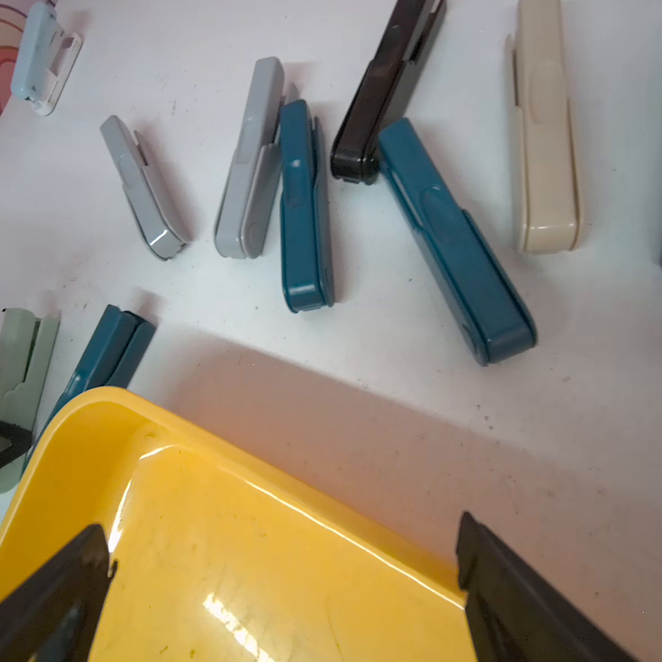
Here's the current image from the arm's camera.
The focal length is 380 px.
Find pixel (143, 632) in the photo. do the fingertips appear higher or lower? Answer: Higher
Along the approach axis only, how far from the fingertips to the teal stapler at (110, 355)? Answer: 18.4 centimeters
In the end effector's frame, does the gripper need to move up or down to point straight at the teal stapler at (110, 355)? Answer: Down
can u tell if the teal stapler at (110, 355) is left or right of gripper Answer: Left
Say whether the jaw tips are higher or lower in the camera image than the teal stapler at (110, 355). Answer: Lower
